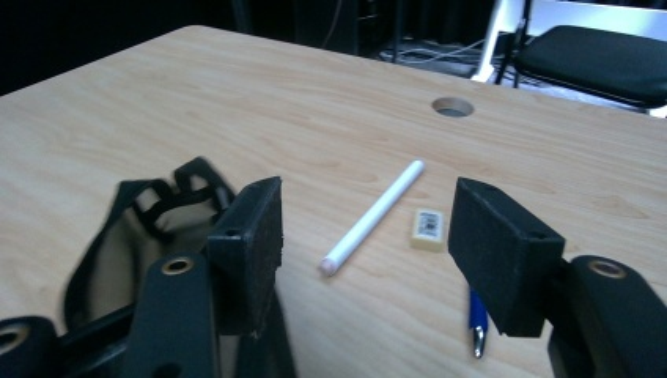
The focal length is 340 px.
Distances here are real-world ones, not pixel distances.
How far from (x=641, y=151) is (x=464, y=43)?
1976 mm

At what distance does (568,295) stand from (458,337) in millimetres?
165

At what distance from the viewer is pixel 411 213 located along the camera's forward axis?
0.287m

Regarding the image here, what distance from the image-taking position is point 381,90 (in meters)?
0.450

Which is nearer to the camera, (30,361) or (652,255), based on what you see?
(30,361)

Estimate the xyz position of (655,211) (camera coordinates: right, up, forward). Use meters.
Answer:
(0.266, -0.019, 0.281)

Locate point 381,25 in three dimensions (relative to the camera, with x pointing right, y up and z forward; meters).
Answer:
(0.264, 0.885, 1.858)

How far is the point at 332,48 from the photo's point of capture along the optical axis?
162.7 centimetres

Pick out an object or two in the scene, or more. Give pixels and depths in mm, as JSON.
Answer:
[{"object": "small eraser", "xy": [428, 229], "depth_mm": 258}]

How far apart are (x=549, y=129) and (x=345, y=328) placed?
0.318 metres

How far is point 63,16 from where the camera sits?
28.23 inches

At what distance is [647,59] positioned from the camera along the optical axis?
2.969 ft

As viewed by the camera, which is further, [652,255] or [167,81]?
[167,81]

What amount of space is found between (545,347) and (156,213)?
279 millimetres

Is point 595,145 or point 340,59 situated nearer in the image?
point 595,145

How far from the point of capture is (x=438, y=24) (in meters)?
2.045

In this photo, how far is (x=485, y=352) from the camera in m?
0.203

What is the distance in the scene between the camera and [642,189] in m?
0.300
